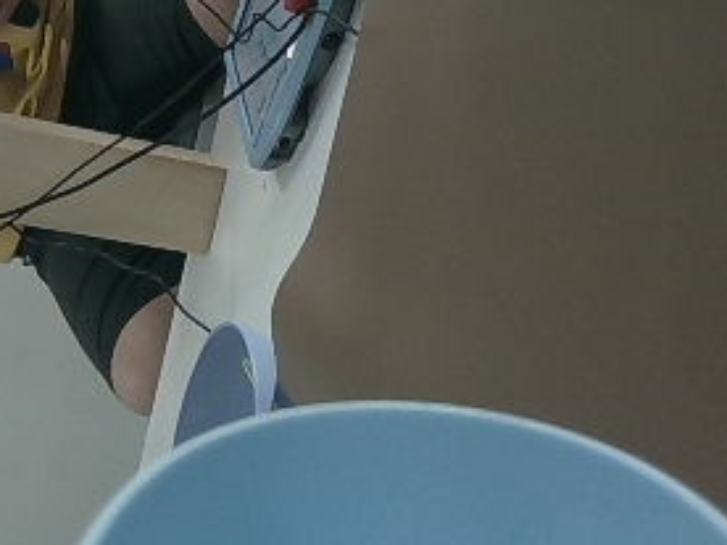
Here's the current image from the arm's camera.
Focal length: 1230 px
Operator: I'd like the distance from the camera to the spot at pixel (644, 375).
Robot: Roughly 37.4cm.
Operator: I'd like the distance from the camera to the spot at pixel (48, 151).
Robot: Roughly 99.6cm.
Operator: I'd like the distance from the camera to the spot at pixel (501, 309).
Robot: Roughly 45.9cm.
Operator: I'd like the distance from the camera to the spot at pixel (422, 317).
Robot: Roughly 52.9cm.
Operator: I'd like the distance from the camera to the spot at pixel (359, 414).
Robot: Roughly 17.9cm.
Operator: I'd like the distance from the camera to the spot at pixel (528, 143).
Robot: Roughly 43.5cm.
